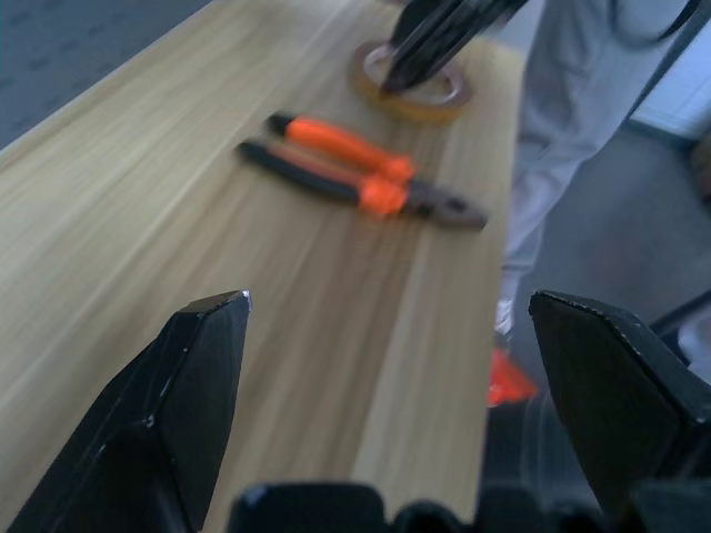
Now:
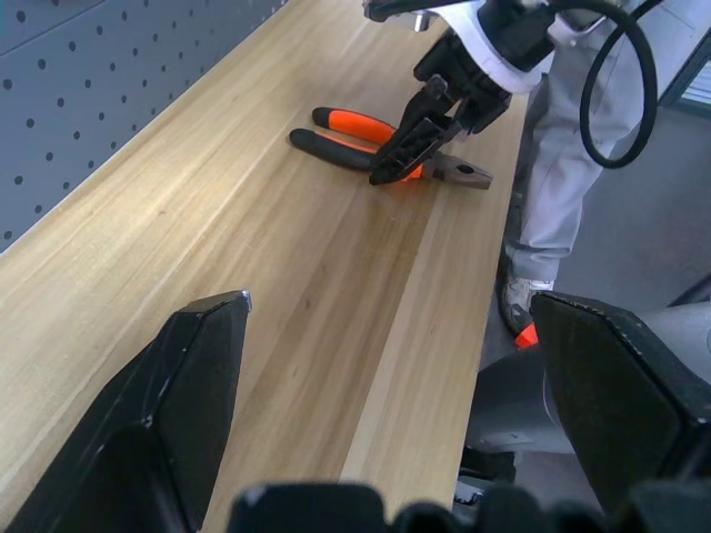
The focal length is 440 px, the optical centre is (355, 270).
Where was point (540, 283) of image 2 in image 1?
[499, 300]
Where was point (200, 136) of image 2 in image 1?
[117, 141]
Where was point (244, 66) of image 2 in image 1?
[184, 52]
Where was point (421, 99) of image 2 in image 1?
moved
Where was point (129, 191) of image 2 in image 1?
out of view
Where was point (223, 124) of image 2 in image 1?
[150, 128]
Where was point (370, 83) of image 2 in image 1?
[340, 87]
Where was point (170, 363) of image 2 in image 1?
on the gripper
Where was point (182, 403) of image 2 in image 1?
on the gripper
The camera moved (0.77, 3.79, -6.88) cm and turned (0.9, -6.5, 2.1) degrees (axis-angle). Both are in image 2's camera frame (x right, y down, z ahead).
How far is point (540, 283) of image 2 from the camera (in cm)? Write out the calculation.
Same point in image 1: (499, 300)
Lens distortion: small
With the camera's turn undone = (499, 300) rotated by (-0.9, 6.5, -2.1) degrees = (558, 302)
Disparity in y = 302 - 283 = 19 px
Pixels from centre = 302 - 270 = 32 px
Depth = (focal length × move down - pixels from centre × move ahead) / disparity = (440 × 3.79 - 32 × (-6.88)) / 19 = (1667.6 - (-220.16)) / 19 = 1887.76 / 19 = 99.4 cm
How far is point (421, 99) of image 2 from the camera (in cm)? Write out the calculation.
Same point in image 1: it moved, so can't triangulate
Estimated depth ≈ 27.4 cm
